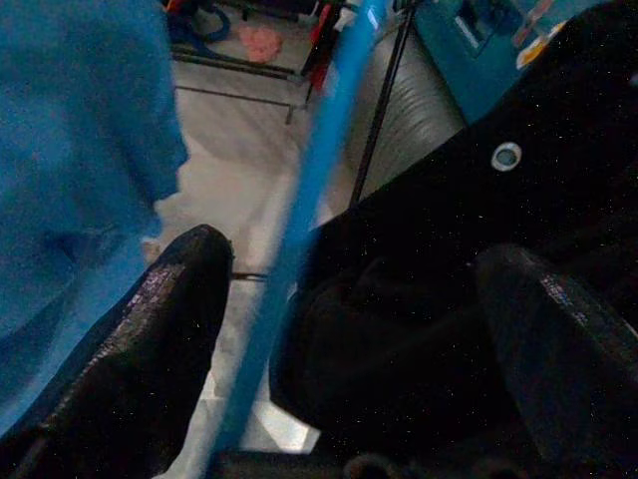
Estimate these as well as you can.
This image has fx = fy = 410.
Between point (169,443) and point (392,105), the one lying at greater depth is point (392,105).
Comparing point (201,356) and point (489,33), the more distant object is point (489,33).
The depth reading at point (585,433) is 2.6 inches.
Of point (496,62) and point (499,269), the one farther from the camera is point (496,62).
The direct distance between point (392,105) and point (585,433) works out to 31.6 inches.
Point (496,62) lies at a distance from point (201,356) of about 26.5 inches.
